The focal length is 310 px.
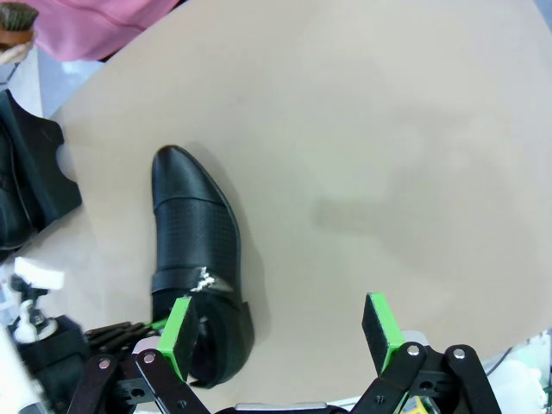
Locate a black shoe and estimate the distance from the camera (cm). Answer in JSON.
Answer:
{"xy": [197, 260], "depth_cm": 32.6}

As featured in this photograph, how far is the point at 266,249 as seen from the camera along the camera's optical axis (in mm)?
375

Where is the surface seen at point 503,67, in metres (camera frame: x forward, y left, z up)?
(0.263, -0.260, 0.167)

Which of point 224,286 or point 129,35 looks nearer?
point 224,286

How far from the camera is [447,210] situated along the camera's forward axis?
309 mm

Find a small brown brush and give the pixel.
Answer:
(17, 21)

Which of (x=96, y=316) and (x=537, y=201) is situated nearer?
(x=537, y=201)

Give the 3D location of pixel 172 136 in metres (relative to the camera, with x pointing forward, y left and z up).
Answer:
(0.391, 0.136, 0.101)

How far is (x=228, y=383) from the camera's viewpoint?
1.384 feet

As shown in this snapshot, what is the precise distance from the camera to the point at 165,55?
38.0 cm

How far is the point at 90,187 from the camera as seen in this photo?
44.9 cm

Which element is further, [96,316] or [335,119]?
[96,316]

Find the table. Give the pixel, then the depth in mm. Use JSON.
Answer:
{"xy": [388, 155], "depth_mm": 320}

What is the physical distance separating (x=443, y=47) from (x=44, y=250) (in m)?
0.750

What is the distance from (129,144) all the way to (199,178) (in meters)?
0.151

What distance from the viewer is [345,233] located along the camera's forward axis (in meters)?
0.345

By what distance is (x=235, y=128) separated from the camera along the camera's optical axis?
14.37 inches

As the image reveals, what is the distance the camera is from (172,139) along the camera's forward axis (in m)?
0.392

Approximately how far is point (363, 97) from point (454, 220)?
0.168 m

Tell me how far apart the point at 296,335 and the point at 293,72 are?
1.052 feet
